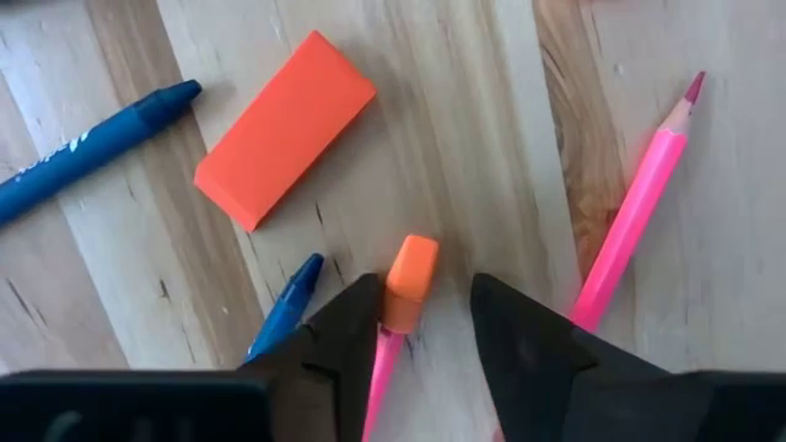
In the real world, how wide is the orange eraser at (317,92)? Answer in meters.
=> It measures about 0.019 meters.
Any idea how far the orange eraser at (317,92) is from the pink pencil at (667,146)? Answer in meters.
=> It comes to 0.082 meters.
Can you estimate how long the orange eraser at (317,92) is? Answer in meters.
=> Somewhere around 0.047 meters.
